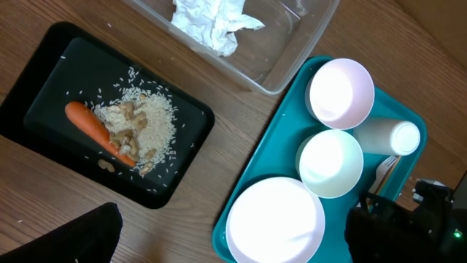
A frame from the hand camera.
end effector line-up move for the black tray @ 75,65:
left: 0.251 meters, then up: 0.004 meters
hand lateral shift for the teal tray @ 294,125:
right: 0.111 meters
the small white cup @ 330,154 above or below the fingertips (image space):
above
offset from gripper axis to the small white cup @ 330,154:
right: 0.178 meters, then down: 0.159 meters
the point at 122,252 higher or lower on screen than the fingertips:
lower
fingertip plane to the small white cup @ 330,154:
0.307 meters
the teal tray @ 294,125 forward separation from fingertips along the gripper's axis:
0.331 meters
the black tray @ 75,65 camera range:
0.370 meters
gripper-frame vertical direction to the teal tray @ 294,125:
down
